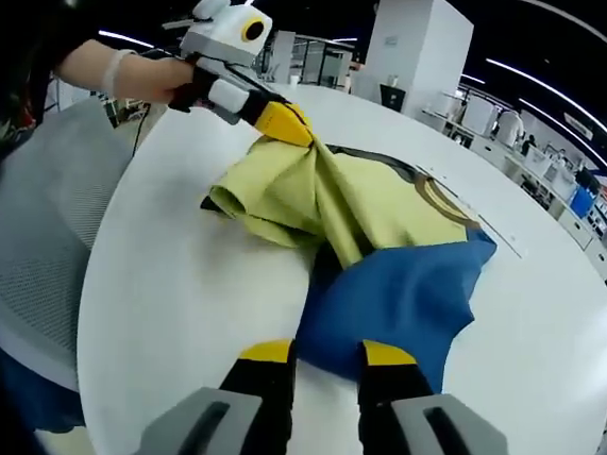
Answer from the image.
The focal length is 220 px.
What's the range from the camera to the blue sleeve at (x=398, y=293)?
I'd say 6 in.
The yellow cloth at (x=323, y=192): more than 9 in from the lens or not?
no
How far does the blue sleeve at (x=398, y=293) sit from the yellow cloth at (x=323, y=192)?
Roughly 4 in in a straight line.
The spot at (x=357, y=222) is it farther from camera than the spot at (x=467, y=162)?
no
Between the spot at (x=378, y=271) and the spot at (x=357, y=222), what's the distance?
Straight line: 2 in.
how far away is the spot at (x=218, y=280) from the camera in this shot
Somewhere near 7 in.
